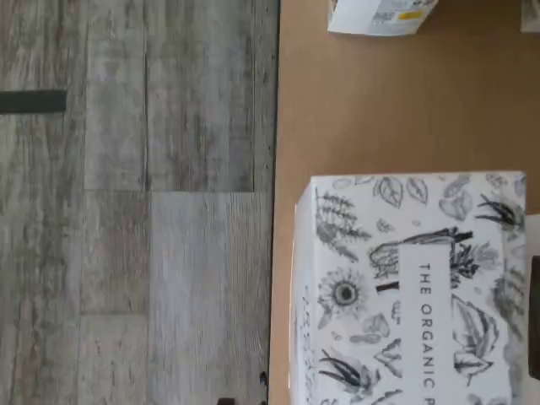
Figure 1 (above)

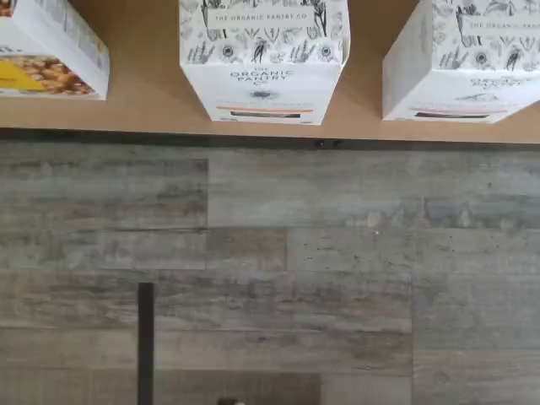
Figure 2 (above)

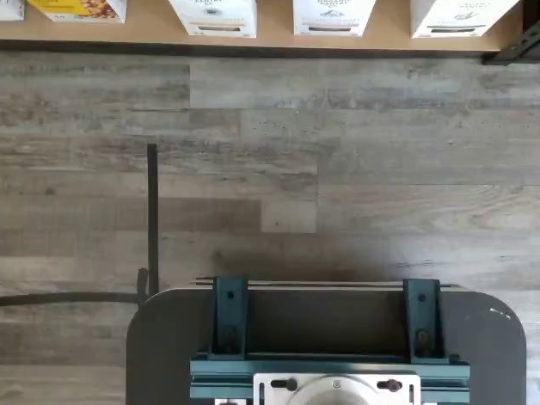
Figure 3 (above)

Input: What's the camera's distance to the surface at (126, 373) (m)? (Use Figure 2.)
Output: The camera is 0.612 m from the surface at (126, 373).
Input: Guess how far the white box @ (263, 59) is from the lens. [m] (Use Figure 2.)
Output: Maybe 0.371 m.
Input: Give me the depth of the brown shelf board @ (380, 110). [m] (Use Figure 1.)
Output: The depth is 0.339 m.
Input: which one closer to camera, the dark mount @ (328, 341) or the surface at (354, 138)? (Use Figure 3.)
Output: It looks like the dark mount @ (328, 341) is nearer.
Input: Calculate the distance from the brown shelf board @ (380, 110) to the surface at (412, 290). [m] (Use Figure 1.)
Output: About 0.213 m apart.
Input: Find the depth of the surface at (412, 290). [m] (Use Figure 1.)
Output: 0.148 m.
